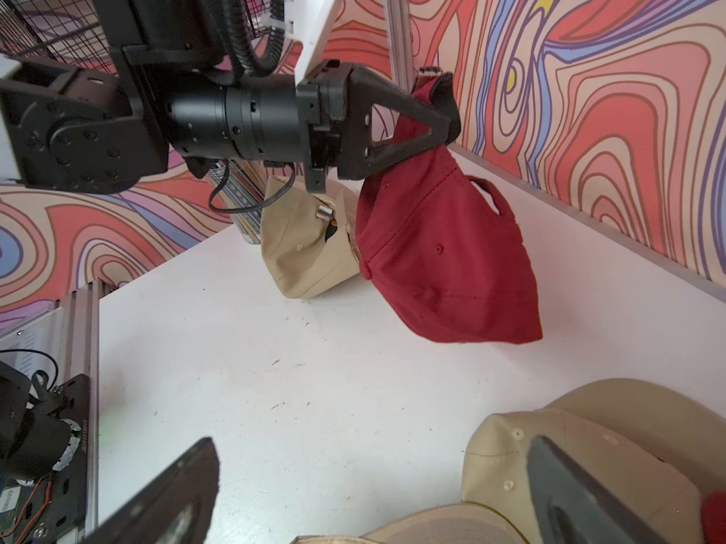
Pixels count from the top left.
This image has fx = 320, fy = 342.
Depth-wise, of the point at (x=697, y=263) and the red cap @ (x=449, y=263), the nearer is the red cap @ (x=449, y=263).
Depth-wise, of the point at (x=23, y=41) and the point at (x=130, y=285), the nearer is the point at (x=23, y=41).
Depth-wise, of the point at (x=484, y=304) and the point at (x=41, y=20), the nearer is the point at (x=484, y=304).
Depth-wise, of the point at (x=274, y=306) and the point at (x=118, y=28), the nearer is the point at (x=118, y=28).
